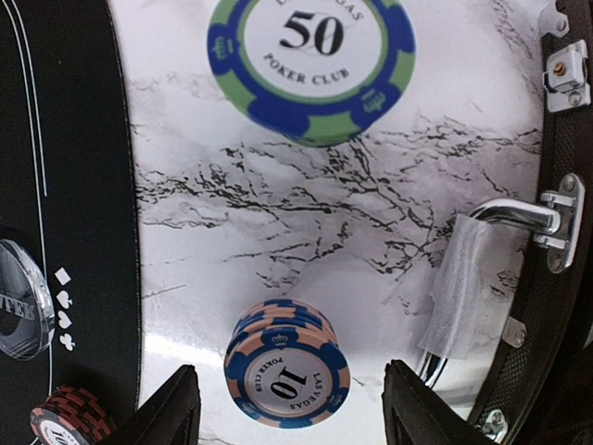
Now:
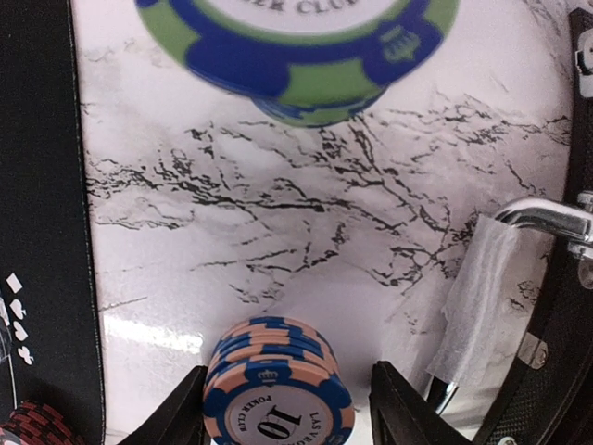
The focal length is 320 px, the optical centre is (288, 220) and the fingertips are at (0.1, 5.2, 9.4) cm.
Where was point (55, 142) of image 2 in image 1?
[107, 156]
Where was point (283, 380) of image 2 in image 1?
[292, 344]
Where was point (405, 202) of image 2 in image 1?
[395, 205]
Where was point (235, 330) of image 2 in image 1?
[253, 310]
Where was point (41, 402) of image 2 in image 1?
[77, 386]
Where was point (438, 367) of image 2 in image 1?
[428, 342]
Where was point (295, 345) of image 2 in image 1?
[299, 318]
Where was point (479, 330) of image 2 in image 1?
[461, 309]
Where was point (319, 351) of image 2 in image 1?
[319, 325]
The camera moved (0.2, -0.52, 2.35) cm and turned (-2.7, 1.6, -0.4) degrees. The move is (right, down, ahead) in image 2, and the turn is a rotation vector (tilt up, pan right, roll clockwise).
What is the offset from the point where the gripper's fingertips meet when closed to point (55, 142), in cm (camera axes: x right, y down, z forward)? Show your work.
Match in image 1: (107, 156)
Lens distortion: too large to triangulate
Depth by eye ≈ 8.0 cm
Right of the camera ≈ -7.4 cm
Down from the camera ≈ -2.4 cm
Offset = (right, down, depth) - fingertips = (-7.4, -2.4, 8.0) - (0.1, 5.2, 9.4) = (-7.5, -7.6, -1.4) cm
Between the fingers? no
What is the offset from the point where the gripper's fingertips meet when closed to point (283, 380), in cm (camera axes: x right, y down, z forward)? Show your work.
Match in image 1: (292, 344)
Lens distortion: too large to triangulate
Depth by eye ≈ 7.0 cm
Right of the camera ≈ -0.1 cm
Down from the camera ≈ 3.8 cm
Offset = (right, down, depth) - fingertips = (-0.1, 3.8, 7.0) - (0.1, 5.2, 9.4) = (-0.2, -1.4, -2.4) cm
Between the fingers? no
